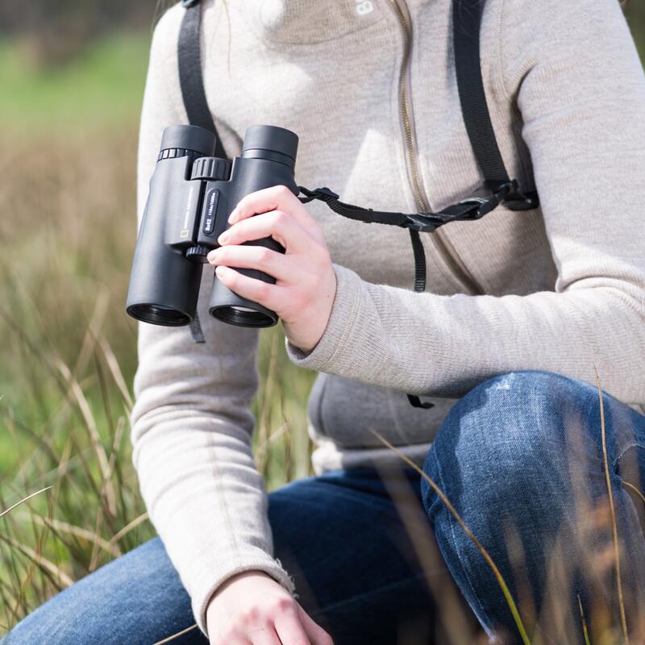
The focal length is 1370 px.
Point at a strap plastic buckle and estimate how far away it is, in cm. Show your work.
Position in the image: (514, 195)
Edges: (484, 182), (538, 205)
Size in pixels = √((538 - 484)² + (205 - 182)²) = 59 px
True size ≈ 5.0 cm
Distance from the camera = focal length · true size / size in pixels = 1370 · 5.0 / 59 = 116.1 cm
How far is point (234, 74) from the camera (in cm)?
120.7
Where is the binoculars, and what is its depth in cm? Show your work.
Position in the image: (201, 222)
Edges: (161, 323), (250, 126)
Size in pixels = √((250 - 161)² + (323 - 126)²) = 216 px
True size ≈ 16.1 cm
Distance from the camera = focal length · true size / size in pixels = 1370 · 16.1 / 216 = 102.1 cm
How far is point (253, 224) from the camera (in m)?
0.96
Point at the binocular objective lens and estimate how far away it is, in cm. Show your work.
Position in the image: (159, 315)
Edges: (127, 310), (189, 320)
Size in pixels = √((189 - 127)² + (320 - 310)²) = 63 px
True size ≈ 4.8 cm
Distance from the camera = focal length · true size / size in pixels = 1370 · 4.8 / 63 = 104.4 cm
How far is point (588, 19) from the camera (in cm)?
109.9
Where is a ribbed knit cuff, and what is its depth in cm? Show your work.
Position in the image: (334, 325)
Edges: (310, 368), (357, 274)
Size in pixels = √((357 - 310)² + (368 - 274)²) = 105 px
True size ≈ 7.8 cm
Distance from the camera = focal length · true size / size in pixels = 1370 · 7.8 / 105 = 101.8 cm
